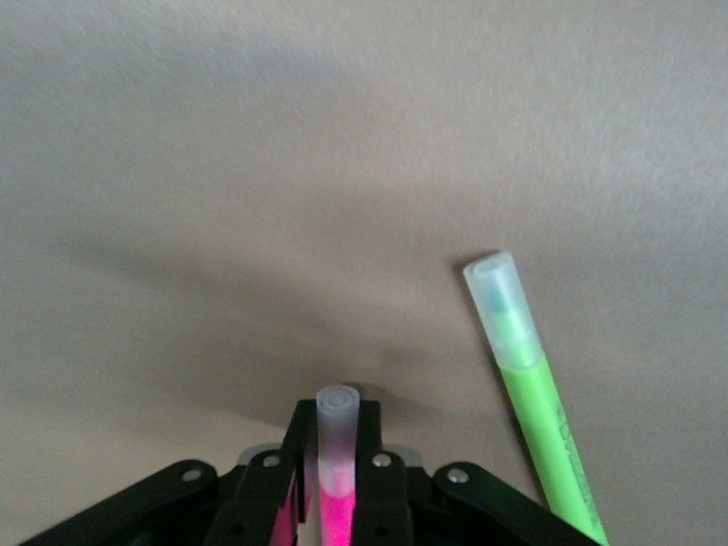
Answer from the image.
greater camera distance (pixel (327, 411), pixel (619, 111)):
pixel (327, 411)
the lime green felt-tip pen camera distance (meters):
0.154
